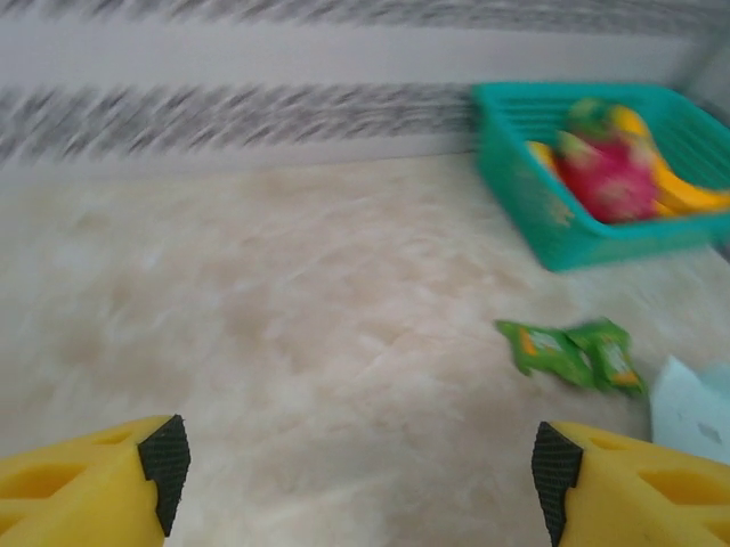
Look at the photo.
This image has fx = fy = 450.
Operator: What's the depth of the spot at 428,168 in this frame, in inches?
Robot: ~23.4 inches
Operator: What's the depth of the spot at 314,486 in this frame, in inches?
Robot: ~12.8 inches
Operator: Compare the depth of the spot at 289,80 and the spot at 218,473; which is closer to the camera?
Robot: the spot at 218,473
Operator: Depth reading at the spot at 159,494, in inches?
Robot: ~3.3 inches
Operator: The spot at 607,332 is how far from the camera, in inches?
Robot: ~17.5 inches
